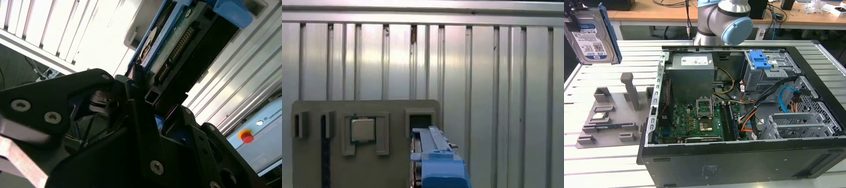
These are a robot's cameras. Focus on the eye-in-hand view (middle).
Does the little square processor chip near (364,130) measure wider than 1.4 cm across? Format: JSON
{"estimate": true}
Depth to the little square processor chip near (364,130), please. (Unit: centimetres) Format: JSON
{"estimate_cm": 40.5}
